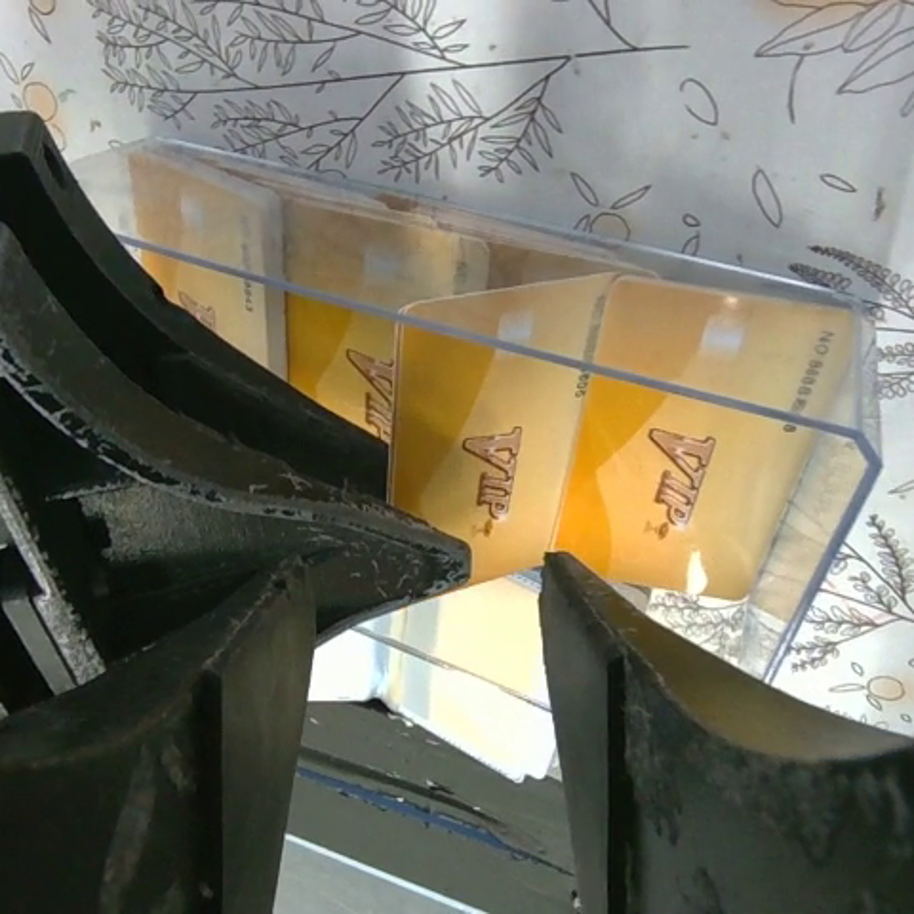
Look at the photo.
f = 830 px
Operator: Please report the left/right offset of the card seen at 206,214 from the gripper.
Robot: left: 0.057 meters
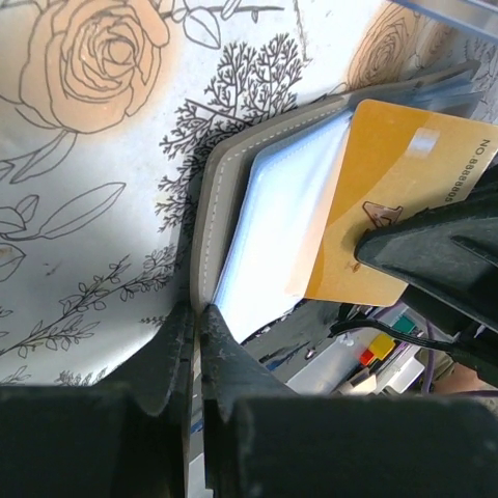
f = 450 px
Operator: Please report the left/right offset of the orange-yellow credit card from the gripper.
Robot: right: 0.075 meters
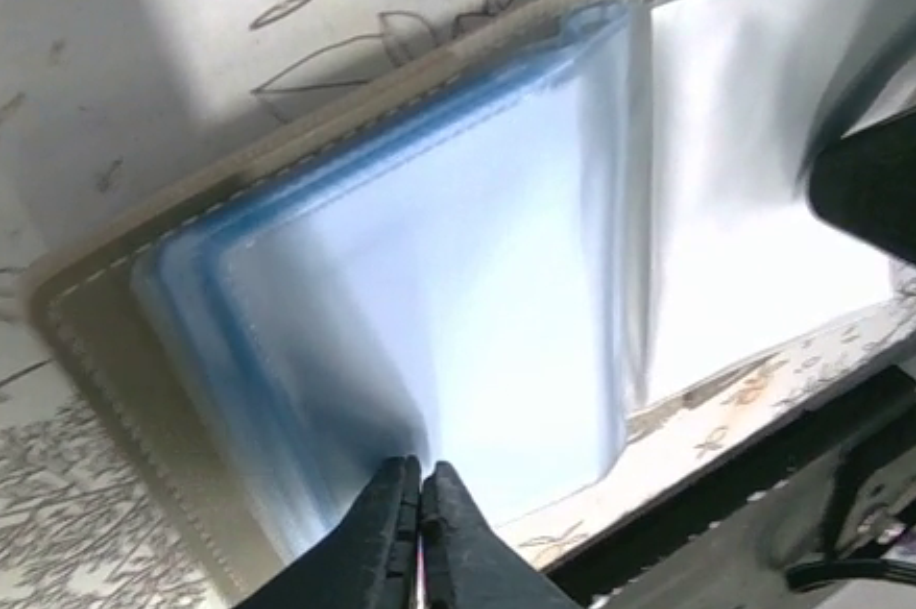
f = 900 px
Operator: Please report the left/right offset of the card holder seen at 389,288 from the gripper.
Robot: left: 0.003 meters
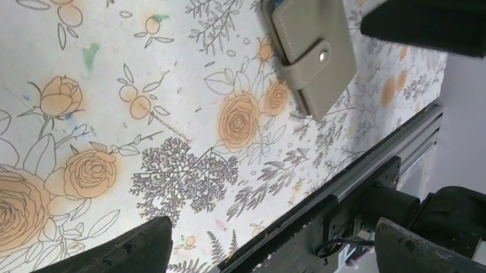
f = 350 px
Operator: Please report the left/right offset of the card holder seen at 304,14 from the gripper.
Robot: right: 0.023 meters
